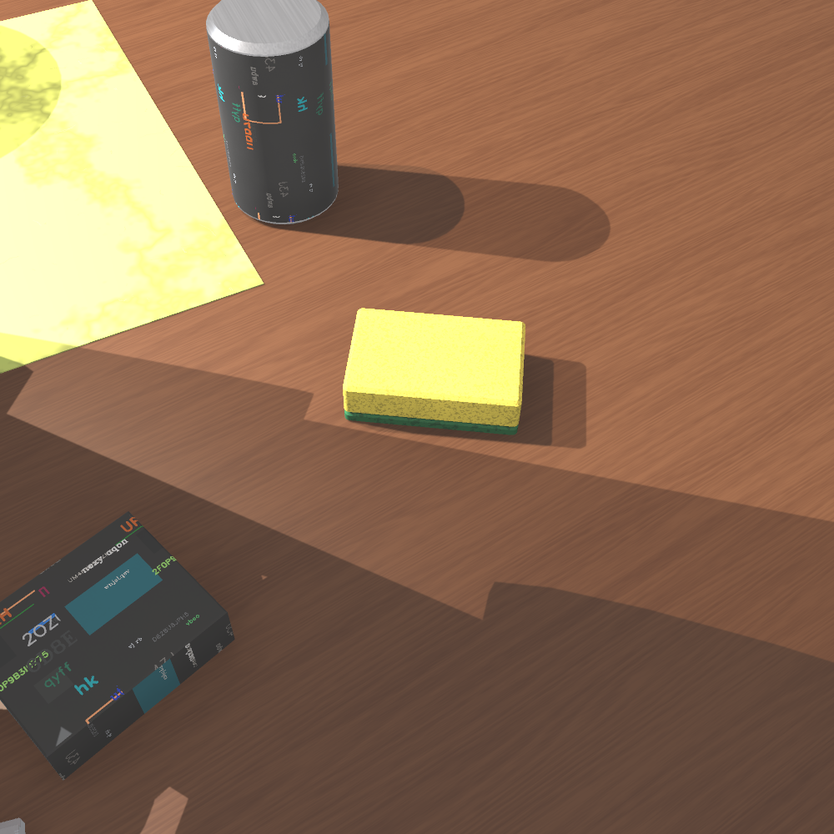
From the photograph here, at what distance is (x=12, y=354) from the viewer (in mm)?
554

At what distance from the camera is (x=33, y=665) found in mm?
415

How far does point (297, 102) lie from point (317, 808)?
0.361 metres

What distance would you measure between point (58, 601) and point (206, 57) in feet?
1.485

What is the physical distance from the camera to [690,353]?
22.19 inches

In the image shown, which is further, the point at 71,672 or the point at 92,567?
the point at 92,567

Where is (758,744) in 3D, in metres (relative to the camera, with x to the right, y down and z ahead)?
(0.143, 0.137, 0.427)

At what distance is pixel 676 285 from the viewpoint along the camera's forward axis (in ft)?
1.957

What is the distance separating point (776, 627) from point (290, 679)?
21.9cm

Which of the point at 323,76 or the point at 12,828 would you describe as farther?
the point at 323,76

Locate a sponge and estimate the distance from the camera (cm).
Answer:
(435, 371), 51.7 cm

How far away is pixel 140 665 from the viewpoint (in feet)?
1.363

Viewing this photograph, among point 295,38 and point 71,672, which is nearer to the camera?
point 71,672

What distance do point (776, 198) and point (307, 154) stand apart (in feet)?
0.976

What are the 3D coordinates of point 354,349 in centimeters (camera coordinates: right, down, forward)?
(-3.2, -3.5, 52.5)

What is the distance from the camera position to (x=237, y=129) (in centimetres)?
57.3

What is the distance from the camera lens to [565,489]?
19.89 inches

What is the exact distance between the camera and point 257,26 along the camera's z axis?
1.768 ft
